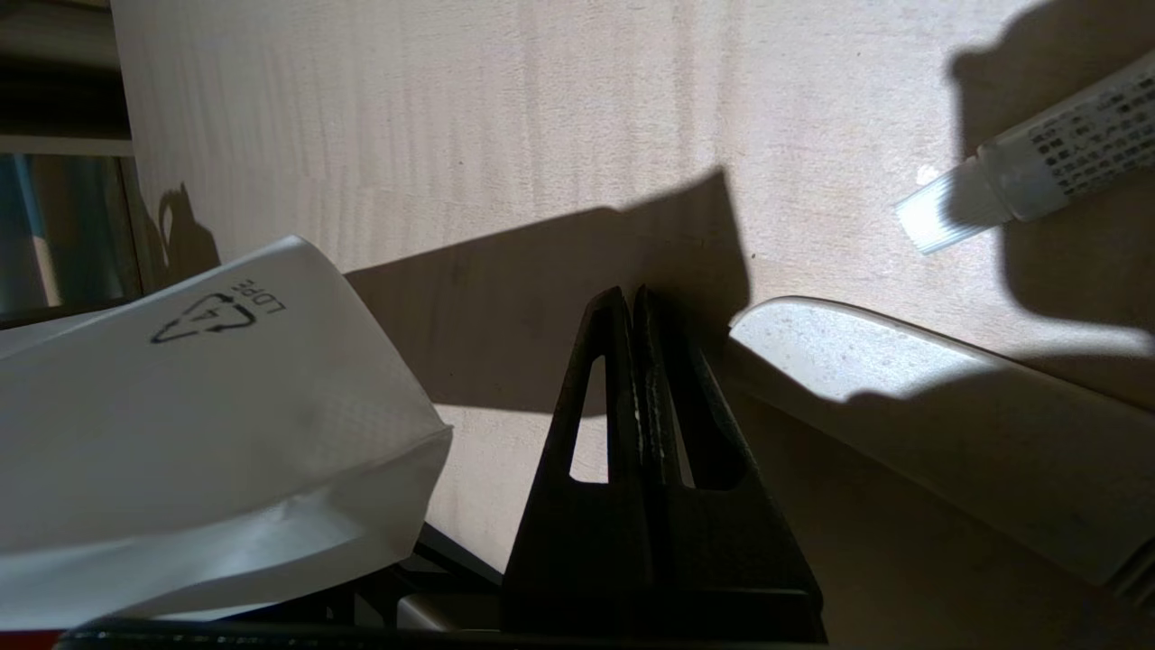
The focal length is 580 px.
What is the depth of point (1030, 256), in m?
0.082
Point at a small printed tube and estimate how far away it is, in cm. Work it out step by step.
Pixel: (1029, 171)
Endpoints: (1020, 124), (1065, 206)
Span in the image = sqrt((1065 - 1020)^2 + (206 - 124)^2) = 94 px
Actual span: about 1.2 cm
Depth = focal length * actual span / span in the image = 580 * 1.2 / 94 = 7.4 cm
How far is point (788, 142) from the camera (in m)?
0.100
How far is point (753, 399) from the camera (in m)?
0.114
